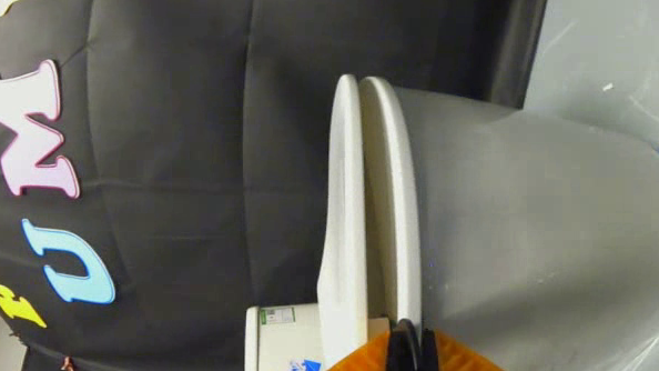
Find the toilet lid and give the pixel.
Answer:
(347, 213)

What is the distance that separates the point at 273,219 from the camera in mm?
792

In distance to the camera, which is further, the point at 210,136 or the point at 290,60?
the point at 210,136

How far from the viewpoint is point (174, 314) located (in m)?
0.934

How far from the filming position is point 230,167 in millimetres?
733

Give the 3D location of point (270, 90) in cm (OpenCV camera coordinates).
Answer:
(-11.8, -20.2, 66.2)

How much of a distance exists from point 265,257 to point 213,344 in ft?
1.520

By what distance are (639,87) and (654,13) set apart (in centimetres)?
13.3

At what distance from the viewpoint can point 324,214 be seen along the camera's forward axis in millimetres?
789

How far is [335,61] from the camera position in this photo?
638mm

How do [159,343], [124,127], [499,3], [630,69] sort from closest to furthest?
[630,69] → [499,3] → [124,127] → [159,343]

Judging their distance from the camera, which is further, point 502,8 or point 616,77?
point 502,8

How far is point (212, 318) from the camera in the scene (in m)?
0.940

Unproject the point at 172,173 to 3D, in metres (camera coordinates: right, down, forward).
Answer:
(-0.342, -0.027, 0.737)

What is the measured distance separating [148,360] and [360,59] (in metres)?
1.297

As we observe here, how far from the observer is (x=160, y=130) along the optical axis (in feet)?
2.267

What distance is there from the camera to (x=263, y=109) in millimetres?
679

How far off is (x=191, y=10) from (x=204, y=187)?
0.409 metres
